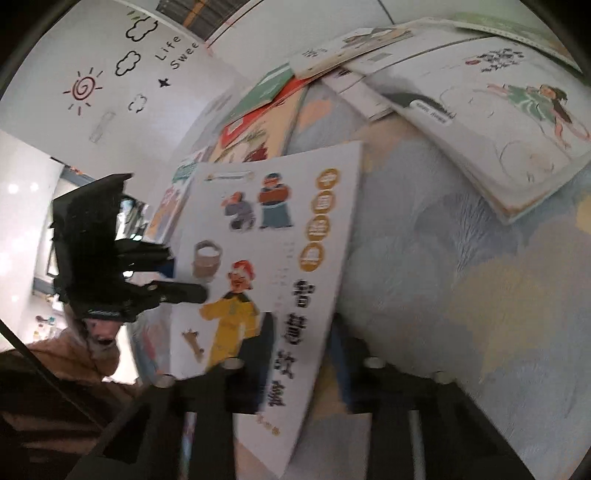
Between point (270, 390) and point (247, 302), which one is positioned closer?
point (270, 390)

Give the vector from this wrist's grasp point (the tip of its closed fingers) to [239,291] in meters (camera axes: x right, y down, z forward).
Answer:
(-0.041, -0.016, 0.023)

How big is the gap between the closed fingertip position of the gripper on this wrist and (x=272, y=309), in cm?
1.8

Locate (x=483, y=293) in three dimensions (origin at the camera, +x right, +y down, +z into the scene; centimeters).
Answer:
(7.1, 1.2, 6.5)

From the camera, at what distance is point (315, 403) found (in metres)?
0.099

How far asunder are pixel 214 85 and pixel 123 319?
6.058ft

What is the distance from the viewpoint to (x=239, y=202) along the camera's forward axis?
17.9cm

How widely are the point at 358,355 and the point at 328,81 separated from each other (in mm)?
243

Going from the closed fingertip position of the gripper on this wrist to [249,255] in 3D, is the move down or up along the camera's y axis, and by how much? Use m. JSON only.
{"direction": "up", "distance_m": 0.040}

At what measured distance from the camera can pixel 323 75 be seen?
193 millimetres

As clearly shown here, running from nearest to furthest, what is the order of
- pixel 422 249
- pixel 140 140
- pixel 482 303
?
pixel 482 303 < pixel 422 249 < pixel 140 140

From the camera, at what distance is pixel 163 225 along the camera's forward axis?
31.6 centimetres

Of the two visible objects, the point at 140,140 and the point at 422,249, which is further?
the point at 140,140

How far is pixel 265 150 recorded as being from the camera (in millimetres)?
195

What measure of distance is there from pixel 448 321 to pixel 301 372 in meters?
0.075

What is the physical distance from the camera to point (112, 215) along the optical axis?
0.479 feet

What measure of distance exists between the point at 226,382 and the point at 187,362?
0.137m

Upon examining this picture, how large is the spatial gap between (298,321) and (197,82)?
1870 millimetres

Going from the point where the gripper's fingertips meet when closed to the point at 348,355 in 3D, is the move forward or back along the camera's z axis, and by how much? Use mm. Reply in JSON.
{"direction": "back", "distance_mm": 46}

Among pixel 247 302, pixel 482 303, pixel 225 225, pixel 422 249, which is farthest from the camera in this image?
pixel 225 225

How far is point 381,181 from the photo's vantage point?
110 millimetres

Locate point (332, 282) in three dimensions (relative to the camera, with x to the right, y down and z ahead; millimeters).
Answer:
(17, 11, 113)

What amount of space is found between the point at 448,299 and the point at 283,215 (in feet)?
0.362

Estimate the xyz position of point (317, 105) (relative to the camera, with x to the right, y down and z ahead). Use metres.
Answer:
(0.018, -0.143, 0.174)

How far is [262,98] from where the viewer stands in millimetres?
246

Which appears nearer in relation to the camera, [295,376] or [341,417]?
[341,417]

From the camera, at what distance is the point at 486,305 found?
0.063m
